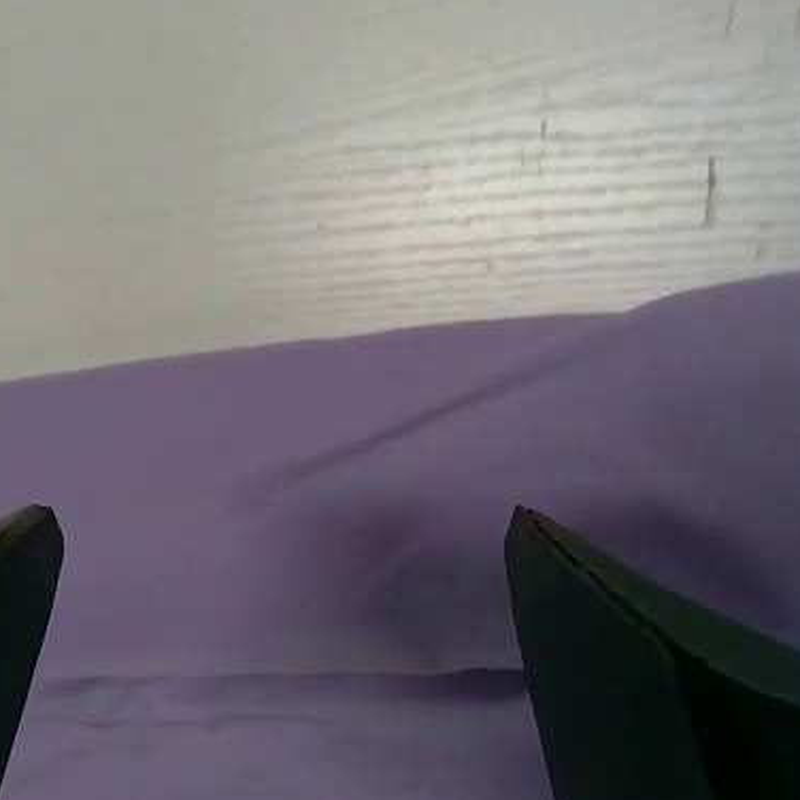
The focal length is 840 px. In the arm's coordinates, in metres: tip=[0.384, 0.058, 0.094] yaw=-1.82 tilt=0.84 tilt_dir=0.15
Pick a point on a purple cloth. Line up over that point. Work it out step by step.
Purple cloth: pixel (277, 735)
Where the gripper would land: (416, 459)
Error right in the picture ≈ -0.042 m
Error up in the picture ≈ -0.089 m
Picture right, in the arm's axes = (cos(yaw), sin(yaw)) = (cos(-1.82), sin(-1.82)) = (-0.247, -0.969)
Picture up, in the arm's axes = (-sin(yaw), cos(yaw)) = (0.969, -0.247)
Move = error right · picture right + error up · picture up = -0.042 · (-0.247, -0.969) + (-0.089) · (0.969, -0.247) = (-0.076, 0.063) m
Target = tip + move = (0.384, 0.058) + (-0.076, 0.063) = (0.308, 0.121) m
Length of the move = √((-0.076)² + 0.063²) = 0.099 m
Lined up already (within 0.02 m)? 0.099 ≥ 0.02, so no
